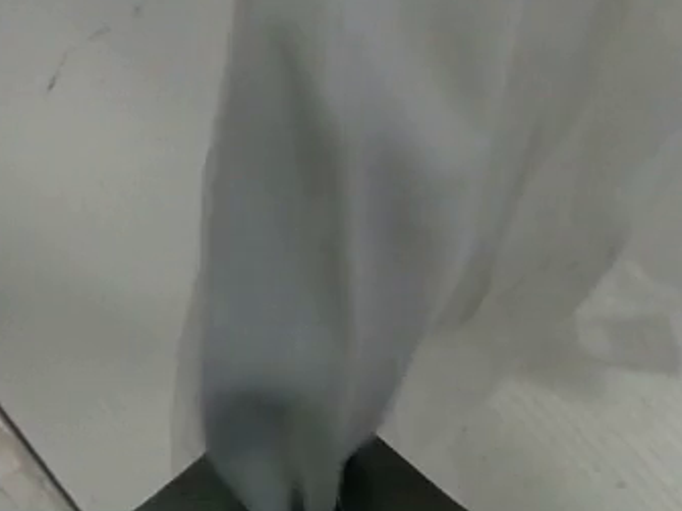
**Is the surface at 536,332 set back farther from the camera than the surface at 353,455? Write 1 for yes and 0 for no.**
1

**Compute the depth of the surface at 597,178 in camera coordinates. In cm, please.**
33.1

**Please tell me whether the surface at 58,72 or the surface at 670,330 is farther from the camera.**
surface at 58,72

**Camera-to-surface at 11,351 range in cm?**
35.8

**What's the straight distance from the surface at 597,178 over to the surface at 670,330 in cm?**
6.8

**From this vantage point, how far off is the surface at 3,426 in cm?**
34.7

